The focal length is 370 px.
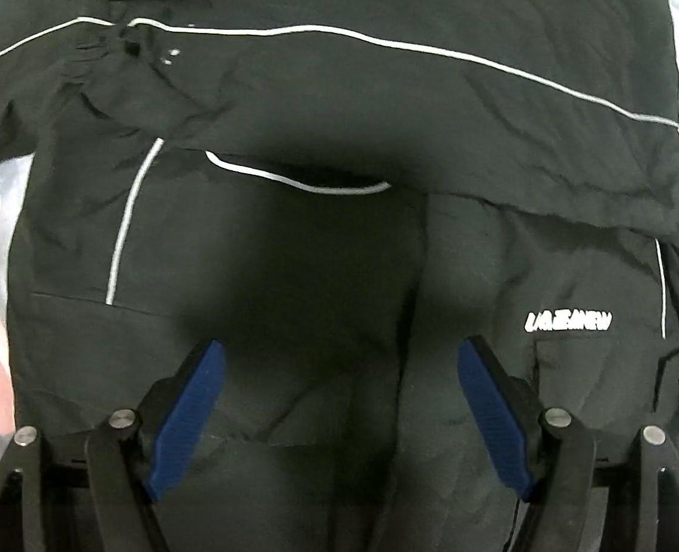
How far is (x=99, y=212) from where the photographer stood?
137 millimetres

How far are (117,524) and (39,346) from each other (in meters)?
0.13

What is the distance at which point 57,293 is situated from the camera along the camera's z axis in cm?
13.3

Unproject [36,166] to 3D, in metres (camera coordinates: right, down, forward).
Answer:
(-0.147, -0.050, 0.127)

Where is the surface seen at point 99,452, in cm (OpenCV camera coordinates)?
(-5.3, 4.0, 6.2)

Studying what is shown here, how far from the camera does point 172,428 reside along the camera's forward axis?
0.07 meters

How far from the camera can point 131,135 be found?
0.464 ft

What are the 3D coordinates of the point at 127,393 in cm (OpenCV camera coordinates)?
(-8.9, 5.0, 13.0)

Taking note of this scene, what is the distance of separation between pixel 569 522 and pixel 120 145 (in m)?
0.20

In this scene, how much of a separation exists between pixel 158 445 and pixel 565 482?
0.08 metres

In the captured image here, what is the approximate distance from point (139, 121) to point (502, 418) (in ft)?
0.59

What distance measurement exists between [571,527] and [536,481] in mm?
16

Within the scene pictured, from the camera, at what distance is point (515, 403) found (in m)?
0.08

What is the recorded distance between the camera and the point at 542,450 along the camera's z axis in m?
0.07

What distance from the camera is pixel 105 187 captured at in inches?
5.44

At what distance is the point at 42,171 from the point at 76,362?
0.09 metres

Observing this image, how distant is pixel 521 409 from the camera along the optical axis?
2.95 inches

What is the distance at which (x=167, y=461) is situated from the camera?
0.221ft
